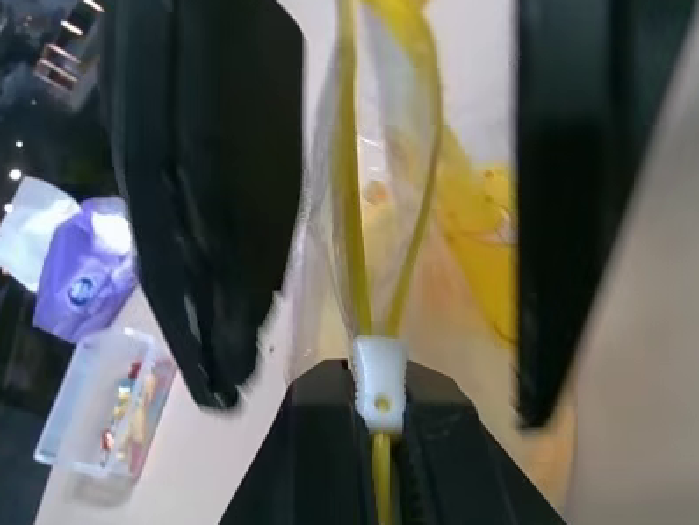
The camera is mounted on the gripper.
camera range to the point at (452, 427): 7 centimetres
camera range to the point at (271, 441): 7 centimetres
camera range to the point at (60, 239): 49 centimetres
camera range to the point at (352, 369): 8 centimetres
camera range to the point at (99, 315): 50 centimetres
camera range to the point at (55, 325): 49 centimetres
